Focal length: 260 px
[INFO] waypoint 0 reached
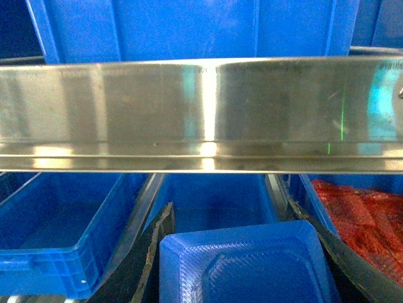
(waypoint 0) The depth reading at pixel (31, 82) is 21.0 cm.
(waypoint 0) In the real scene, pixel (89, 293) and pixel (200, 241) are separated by 68.1 cm, point to point.
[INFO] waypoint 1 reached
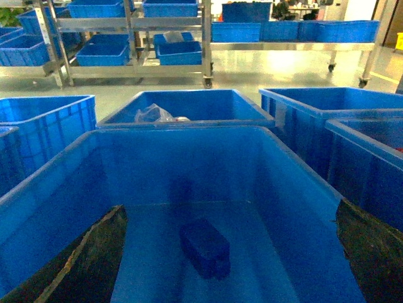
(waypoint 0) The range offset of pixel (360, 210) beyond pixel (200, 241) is 68.5 cm.
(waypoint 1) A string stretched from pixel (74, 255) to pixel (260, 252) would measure 35.5 cm.
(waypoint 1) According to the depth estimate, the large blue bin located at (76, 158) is 37.2 cm from the camera.
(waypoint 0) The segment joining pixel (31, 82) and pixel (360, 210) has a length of 84.3 cm.
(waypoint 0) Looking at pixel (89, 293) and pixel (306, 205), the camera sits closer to pixel (89, 293).
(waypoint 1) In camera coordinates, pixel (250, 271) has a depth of 35.6 cm.
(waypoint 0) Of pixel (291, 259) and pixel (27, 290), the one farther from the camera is pixel (27, 290).
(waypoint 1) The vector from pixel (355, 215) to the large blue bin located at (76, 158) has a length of 37.5 cm.
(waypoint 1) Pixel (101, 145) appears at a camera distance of 45.4 cm.
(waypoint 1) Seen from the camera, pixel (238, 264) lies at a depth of 36.6 cm.
